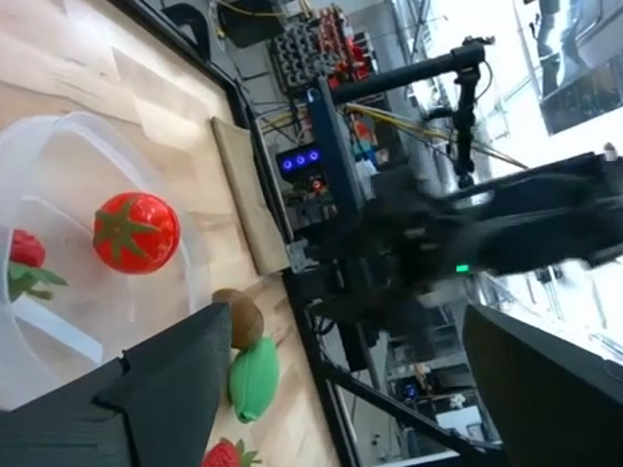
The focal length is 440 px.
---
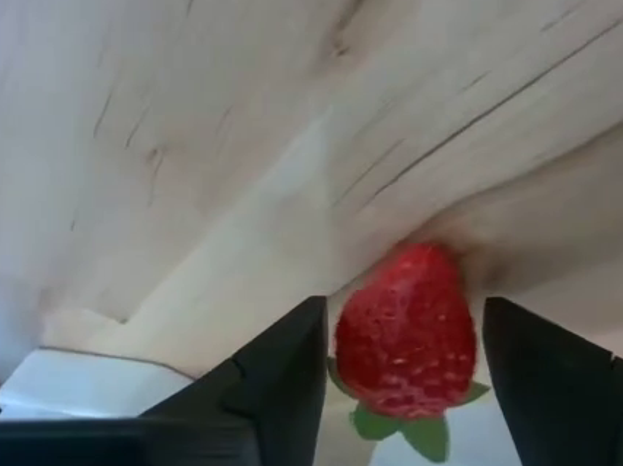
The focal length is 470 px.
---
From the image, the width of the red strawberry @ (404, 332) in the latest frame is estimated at 0.030 m.
